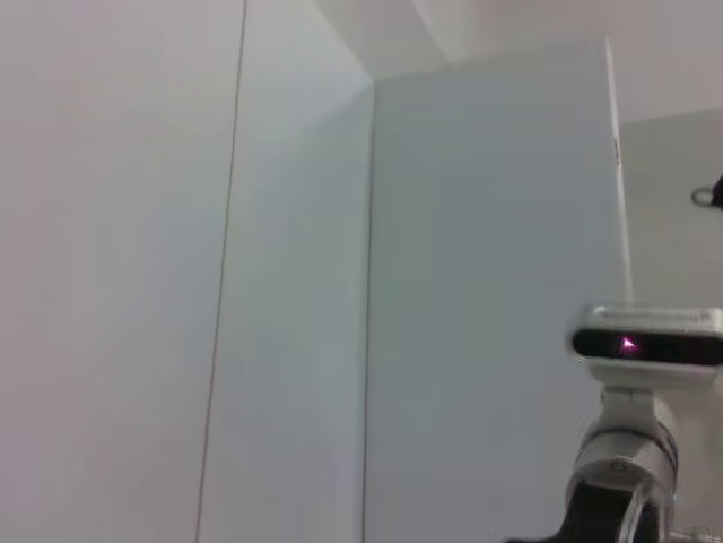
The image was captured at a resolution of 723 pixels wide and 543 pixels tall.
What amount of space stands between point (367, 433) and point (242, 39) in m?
0.576

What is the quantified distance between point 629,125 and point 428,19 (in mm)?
803

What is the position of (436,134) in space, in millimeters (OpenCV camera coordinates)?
(134, -229, 1122)

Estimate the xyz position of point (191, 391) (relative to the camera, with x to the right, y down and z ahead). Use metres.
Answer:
(-0.159, 0.115, 0.675)

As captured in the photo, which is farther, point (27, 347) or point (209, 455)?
point (209, 455)

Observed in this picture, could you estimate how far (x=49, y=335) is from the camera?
0.527m

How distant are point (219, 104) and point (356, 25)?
564 mm

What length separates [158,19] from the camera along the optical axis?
0.683 meters

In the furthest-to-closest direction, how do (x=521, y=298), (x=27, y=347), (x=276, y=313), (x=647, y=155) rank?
1. (x=647, y=155)
2. (x=521, y=298)
3. (x=276, y=313)
4. (x=27, y=347)

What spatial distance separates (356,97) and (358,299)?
0.339 metres

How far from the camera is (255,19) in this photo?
2.833 feet

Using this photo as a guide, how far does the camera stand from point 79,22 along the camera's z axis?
583 millimetres

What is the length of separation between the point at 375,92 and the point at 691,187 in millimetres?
1228

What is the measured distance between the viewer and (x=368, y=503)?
3.272 feet

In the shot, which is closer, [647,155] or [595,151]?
[595,151]

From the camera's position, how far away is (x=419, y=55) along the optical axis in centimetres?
163.0

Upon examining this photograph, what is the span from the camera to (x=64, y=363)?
1.761 ft

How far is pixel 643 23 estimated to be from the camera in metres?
2.219

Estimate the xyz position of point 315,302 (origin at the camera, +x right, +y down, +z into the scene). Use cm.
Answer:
(-5.2, 3.8, 93.1)

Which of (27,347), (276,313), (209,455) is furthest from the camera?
(276,313)

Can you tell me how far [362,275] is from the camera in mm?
1078

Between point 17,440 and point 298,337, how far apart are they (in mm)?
424

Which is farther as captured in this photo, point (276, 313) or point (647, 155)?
point (647, 155)
